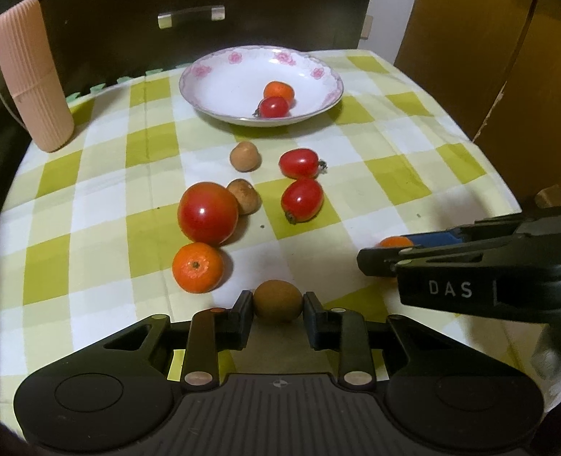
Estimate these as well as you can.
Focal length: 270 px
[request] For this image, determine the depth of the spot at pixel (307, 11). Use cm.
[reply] 31.1 cm.
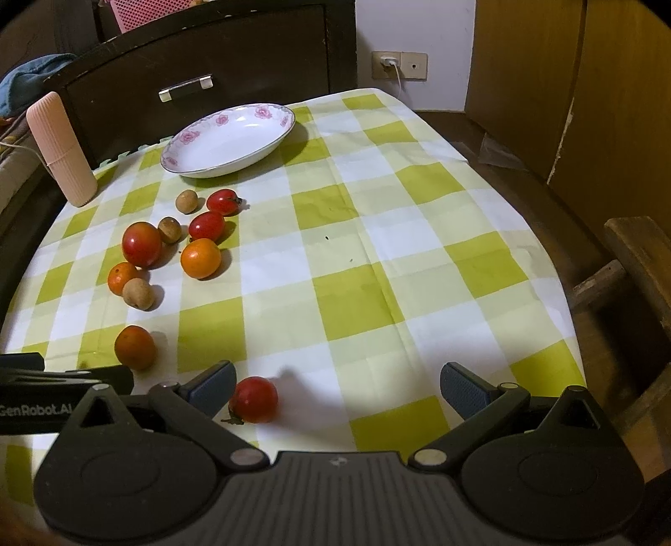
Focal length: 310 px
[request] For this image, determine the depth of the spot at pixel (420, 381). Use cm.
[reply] 18.7 cm.
